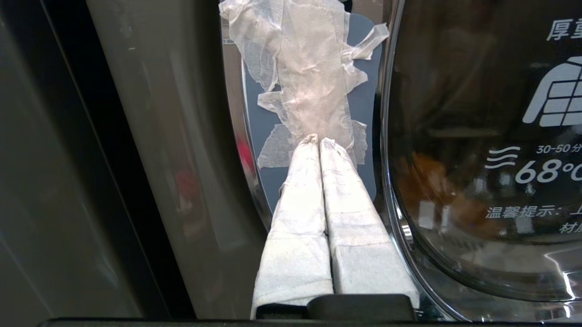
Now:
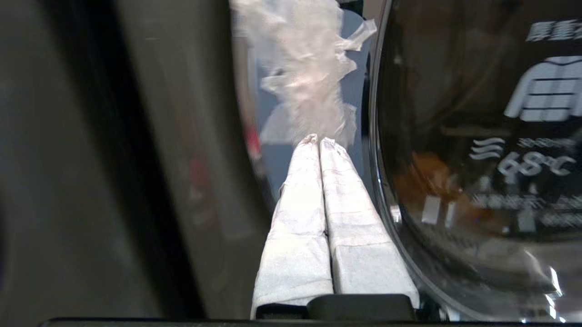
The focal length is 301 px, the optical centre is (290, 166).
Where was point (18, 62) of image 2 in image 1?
out of view
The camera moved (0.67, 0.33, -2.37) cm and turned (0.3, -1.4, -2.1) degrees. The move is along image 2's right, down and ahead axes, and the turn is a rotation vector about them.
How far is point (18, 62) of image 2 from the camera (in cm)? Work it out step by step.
Match in image 1: out of view, so can't triangulate
Depth ≈ 19.3 cm
